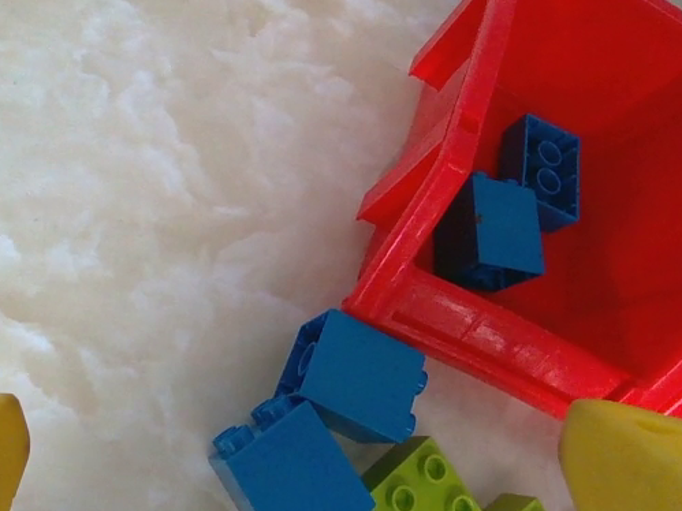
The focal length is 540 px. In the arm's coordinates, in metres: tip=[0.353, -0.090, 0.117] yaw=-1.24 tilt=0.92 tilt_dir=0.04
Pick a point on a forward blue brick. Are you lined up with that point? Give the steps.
Forward blue brick: at (360, 375)
Going straight down, the gripper lands at: (185, 442)
Offset right in the picture: about 0.050 m
Offset up in the picture: about 0.021 m
Picture right, in the arm's axes = (cos(yaw), sin(yaw)) = (cos(-1.24), sin(-1.24)) = (0.325, -0.946)
Picture up, in the arm's axes = (-sin(yaw), cos(yaw)) = (0.946, 0.325)
Move = offset right * picture right + offset up * picture up = 0.050 * (0.325, -0.946) + 0.021 * (0.946, 0.325) = (0.036, -0.040) m
Target = tip + move = (0.353, -0.090) + (0.036, -0.040) = (0.389, -0.130) m
Length of the move = sqrt(0.036^2 + (-0.040)^2) = 0.054 m
Lined up (within 0.02 m)? 0.054 >= 0.02, so no
